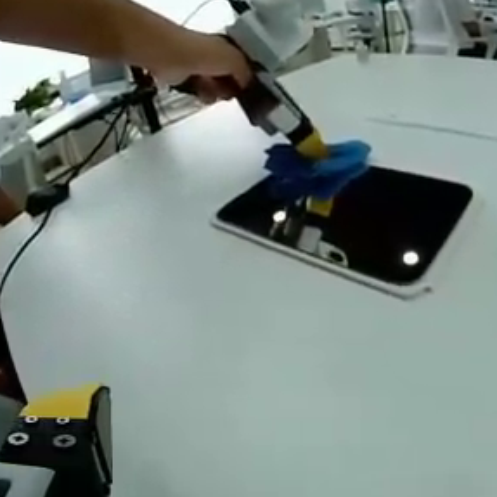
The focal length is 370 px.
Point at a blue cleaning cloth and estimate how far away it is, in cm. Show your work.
Position in the image: (300, 177)
Edge pixels: (269, 173), (368, 168)
Span in the image = sqrt((368 - 269)**2 + (173 - 168)**2) = 99 px
Real span ~ 11.1 cm
Distance from the camera = focal length * real span / span in the image = 370 * 11.1 / 99 = 41.5 cm
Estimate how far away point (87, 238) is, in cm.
42.5
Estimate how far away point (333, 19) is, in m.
3.983
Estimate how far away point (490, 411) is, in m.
0.160
